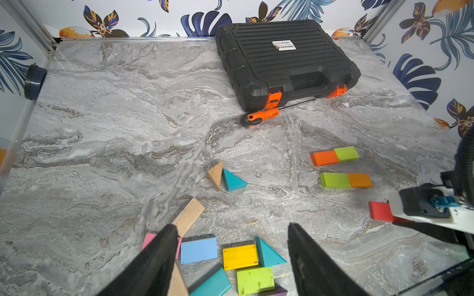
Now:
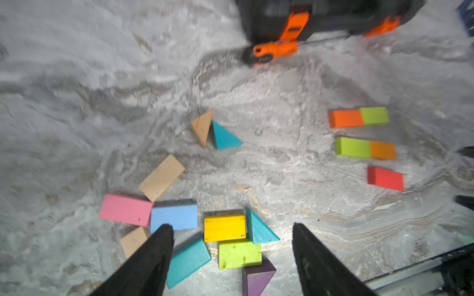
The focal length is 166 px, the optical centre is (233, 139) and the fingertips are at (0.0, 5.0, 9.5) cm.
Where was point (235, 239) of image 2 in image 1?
[249, 266]
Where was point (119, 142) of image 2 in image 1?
[154, 192]
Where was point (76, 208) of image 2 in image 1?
[122, 248]
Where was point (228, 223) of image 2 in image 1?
[243, 252]
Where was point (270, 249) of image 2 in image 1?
[280, 276]
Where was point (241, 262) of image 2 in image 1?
[256, 287]
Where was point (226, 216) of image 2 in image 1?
[240, 246]
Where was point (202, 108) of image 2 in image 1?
[214, 161]
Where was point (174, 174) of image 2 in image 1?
[196, 213]
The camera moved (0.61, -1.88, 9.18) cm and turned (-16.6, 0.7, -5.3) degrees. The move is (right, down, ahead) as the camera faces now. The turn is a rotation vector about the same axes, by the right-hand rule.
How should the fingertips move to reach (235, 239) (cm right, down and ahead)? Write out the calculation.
Same point in image 1: (249, 266)
Lens distortion: small
Without the rotation = (249, 266) rotated by (16.6, -0.7, 5.3) degrees = (237, 203)
Parallax in y = 203 - 239 = -36 px
Pixels from centre = 203 - 139 = 64 px
Depth = (focal length * move down - pixels from centre * move ahead) / parallax = (166 * (-1.88) - 64 * 9.18) / (-36) = (-312.08 - 587.52) / (-36) = -899.6 / (-36) = 25.0 cm
Right of the camera ≈ 0.2 cm
Down from the camera ≈ 14.1 cm
From the fingertips = (right, down, depth) - fingertips = (0.2, 14.1, 25.0) - (0.0, 5.0, 9.5) = (0.2, 9.1, 15.5) cm
Between the fingers? no
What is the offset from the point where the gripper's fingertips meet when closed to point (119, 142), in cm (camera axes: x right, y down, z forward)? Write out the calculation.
Same point in image 1: (154, 192)
Lens distortion: small
Without the rotation = (154, 192) rotated by (16.6, -0.7, 5.3) degrees = (153, 135)
Parallax in x = 153 - 119 = 34 px
Pixels from centre = 153 - 233 = -80 px
Depth = (focal length * move right - pixels from centre * move ahead) / parallax = (166 * 0.61 - (-80) * 9.18) / 34 = (101.26 - (-734.4)) / 34 = 835.66 / 34 = 24.6 cm
Right of the camera ≈ -17.0 cm
Down from the camera ≈ 0.3 cm
From the fingertips = (right, down, depth) - fingertips = (-17.0, 0.3, 24.6) - (0.0, 5.0, 9.5) = (-17.0, -4.7, 15.1) cm
Between the fingers? no
